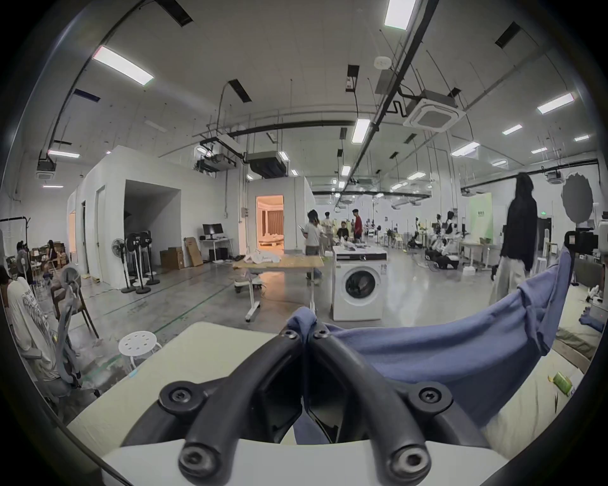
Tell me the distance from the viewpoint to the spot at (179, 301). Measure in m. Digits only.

2.350

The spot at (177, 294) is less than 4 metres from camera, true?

yes

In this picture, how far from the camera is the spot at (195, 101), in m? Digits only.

3.856

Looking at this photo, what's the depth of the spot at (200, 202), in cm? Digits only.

528.6

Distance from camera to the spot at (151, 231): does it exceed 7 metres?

no

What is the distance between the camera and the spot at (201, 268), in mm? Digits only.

4643

